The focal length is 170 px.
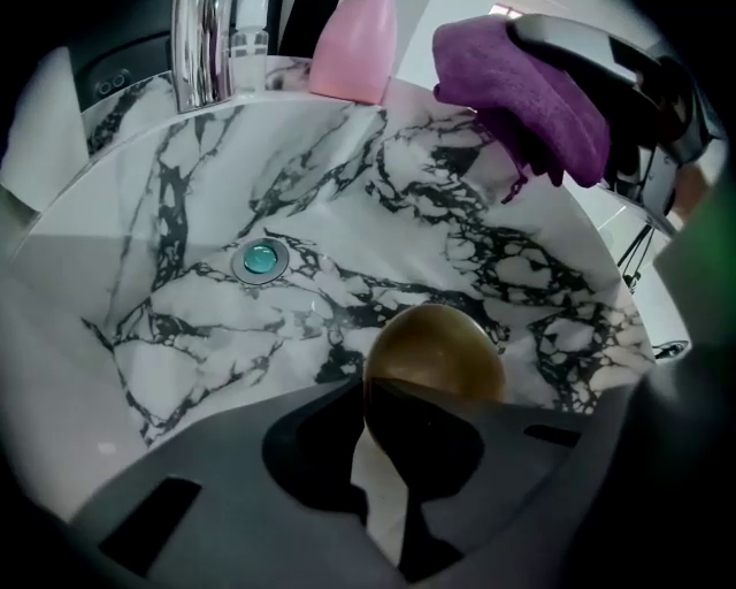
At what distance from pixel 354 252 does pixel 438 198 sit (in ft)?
0.411

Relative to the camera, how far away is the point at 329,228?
0.677 feet

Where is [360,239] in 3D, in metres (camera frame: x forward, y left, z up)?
(0.212, 0.007, 0.070)

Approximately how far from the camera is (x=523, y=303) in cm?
17.8

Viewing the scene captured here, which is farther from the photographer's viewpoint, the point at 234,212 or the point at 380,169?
the point at 380,169

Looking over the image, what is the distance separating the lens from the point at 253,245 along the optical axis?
0.168 meters

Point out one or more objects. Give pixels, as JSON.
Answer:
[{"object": "tap", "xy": [204, 52]}, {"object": "marble sink", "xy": [139, 208]}]

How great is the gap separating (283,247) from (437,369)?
194 mm

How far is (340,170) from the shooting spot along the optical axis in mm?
194

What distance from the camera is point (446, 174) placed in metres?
0.165

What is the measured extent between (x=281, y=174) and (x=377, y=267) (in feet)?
0.474

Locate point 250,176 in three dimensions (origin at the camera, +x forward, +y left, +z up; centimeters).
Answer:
(12.2, 10.6, 10.9)

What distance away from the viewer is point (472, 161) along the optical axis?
138 mm

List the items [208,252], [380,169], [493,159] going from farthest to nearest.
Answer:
[380,169] > [208,252] > [493,159]

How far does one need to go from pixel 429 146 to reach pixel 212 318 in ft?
0.942

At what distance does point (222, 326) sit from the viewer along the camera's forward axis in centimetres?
12.6

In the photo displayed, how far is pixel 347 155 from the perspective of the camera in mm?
180

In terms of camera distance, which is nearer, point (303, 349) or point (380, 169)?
point (303, 349)
